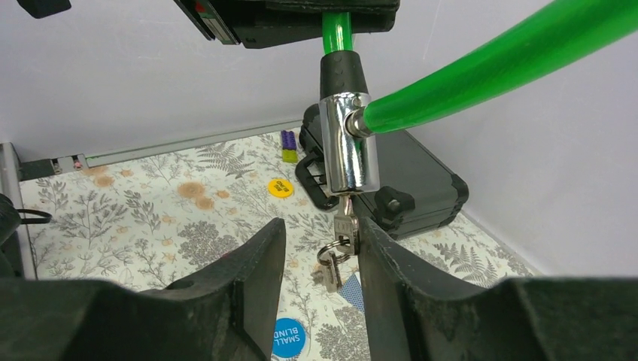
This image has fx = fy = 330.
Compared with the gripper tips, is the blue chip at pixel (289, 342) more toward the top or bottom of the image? bottom
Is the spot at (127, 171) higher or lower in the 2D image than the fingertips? higher
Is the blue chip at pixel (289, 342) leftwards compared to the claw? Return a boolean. true
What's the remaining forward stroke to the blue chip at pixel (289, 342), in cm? 2.7 cm
